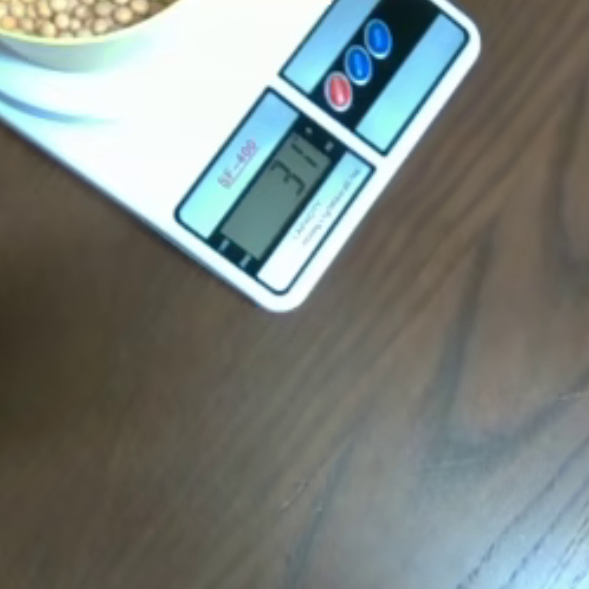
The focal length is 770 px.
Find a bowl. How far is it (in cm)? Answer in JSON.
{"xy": [48, 50], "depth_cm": 25.7}
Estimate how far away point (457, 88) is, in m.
0.34
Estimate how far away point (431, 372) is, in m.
0.32
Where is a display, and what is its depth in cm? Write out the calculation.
Pixel: (289, 178)
Edge pixels: (239, 247), (312, 145)
Apparent span = √((312 - 239)² + (247 - 145)²) = 125 px
Actual span ≈ 5.2 cm
Distance from the camera = focal length · actual span / apparent span = 770 · 5.2 / 125 = 32.0 cm
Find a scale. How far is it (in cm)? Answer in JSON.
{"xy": [242, 131], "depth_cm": 31.0}
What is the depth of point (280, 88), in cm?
31.3
